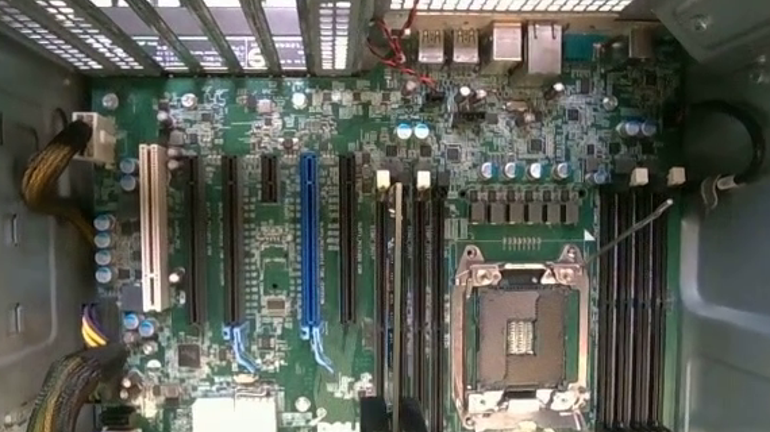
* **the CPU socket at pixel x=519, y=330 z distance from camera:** 29 cm
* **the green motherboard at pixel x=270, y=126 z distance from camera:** 28 cm
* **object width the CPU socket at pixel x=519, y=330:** 8 cm
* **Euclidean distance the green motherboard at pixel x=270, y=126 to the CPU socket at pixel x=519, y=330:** 18 cm
